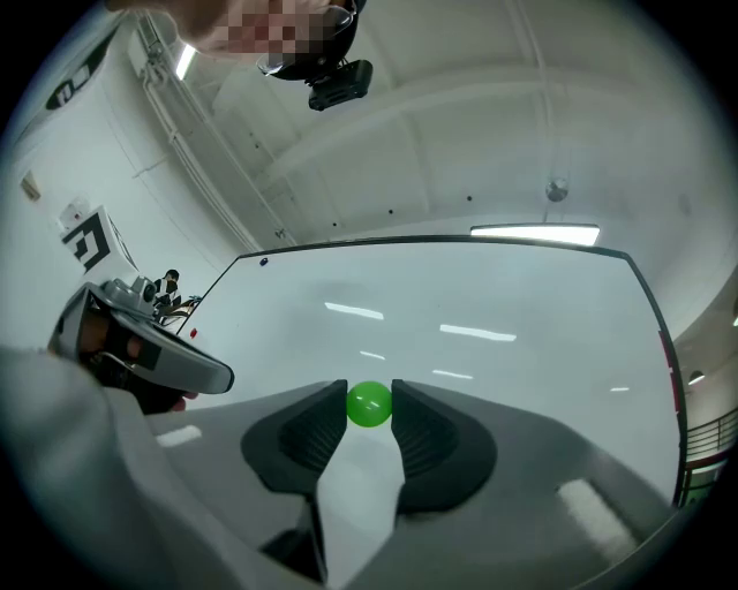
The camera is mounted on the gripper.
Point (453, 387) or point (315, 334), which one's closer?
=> Point (453, 387)
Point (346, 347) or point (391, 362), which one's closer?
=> Point (391, 362)
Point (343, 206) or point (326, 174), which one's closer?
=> Point (326, 174)
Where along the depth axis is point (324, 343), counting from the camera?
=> ~22.7 cm
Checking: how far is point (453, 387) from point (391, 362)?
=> ~7.0 cm
